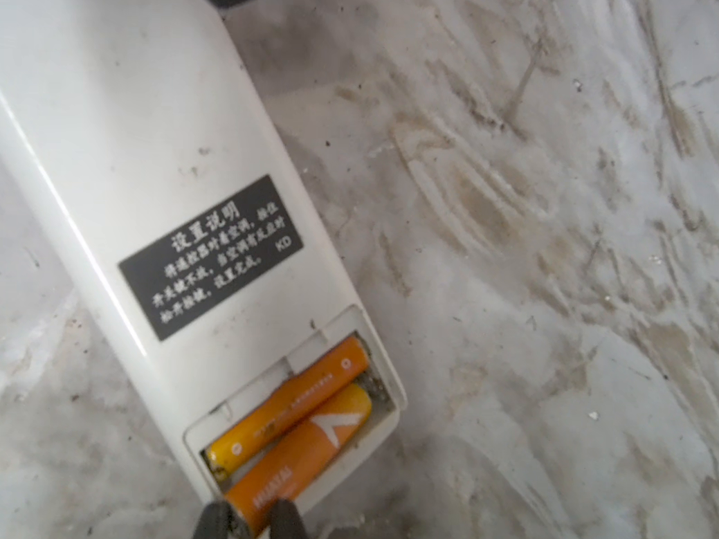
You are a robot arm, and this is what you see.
The camera depth at pixel (184, 306) is 90 mm.
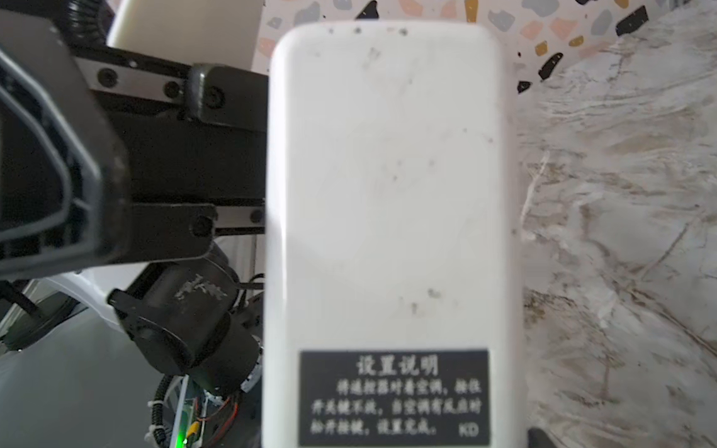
The camera depth at pixel (394, 141) is 85 mm.
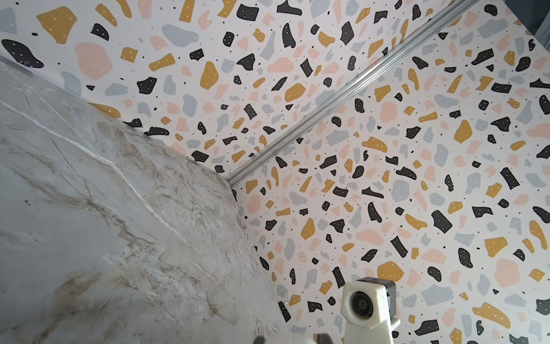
The camera depth at pixel (109, 215) is 395 mm.
